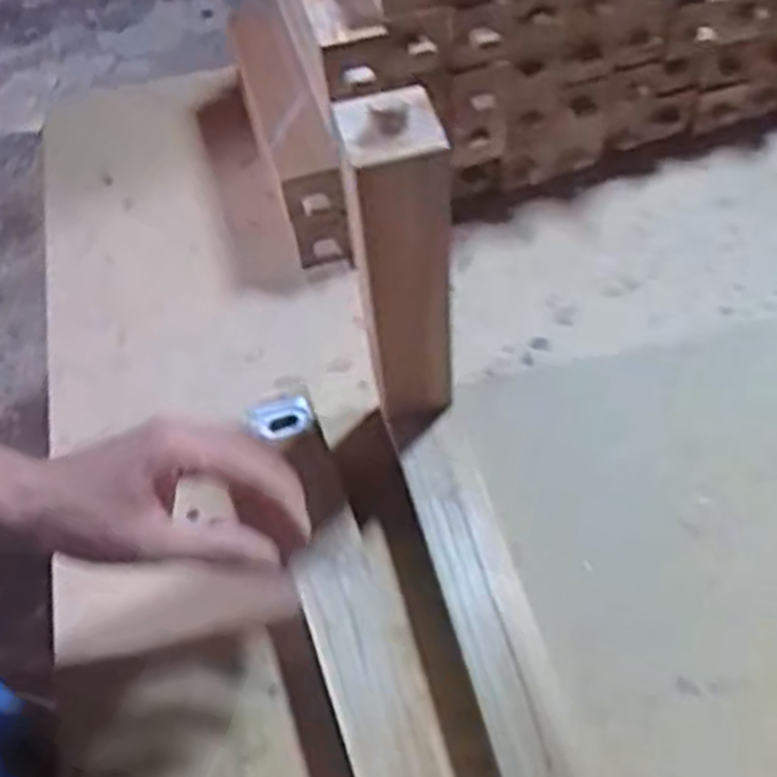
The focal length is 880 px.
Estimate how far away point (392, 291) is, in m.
0.47
